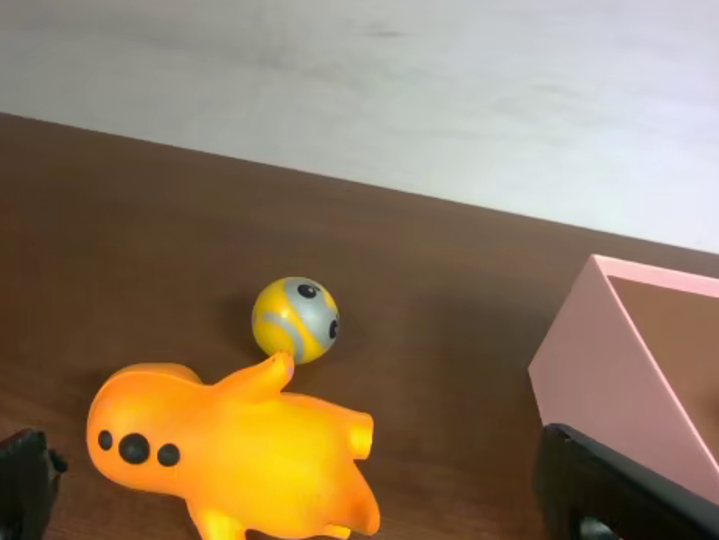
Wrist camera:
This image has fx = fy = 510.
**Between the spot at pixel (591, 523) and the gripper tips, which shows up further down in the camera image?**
the spot at pixel (591, 523)

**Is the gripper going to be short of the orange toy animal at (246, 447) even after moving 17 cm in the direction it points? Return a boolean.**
false

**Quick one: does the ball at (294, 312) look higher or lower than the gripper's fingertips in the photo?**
higher

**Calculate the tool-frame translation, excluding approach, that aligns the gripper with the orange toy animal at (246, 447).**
left by 2.2 cm and down by 8.8 cm

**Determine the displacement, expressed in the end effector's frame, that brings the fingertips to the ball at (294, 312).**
left by 0.3 cm, down by 8.3 cm and forward by 19.5 cm

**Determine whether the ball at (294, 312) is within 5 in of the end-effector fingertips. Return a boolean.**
false

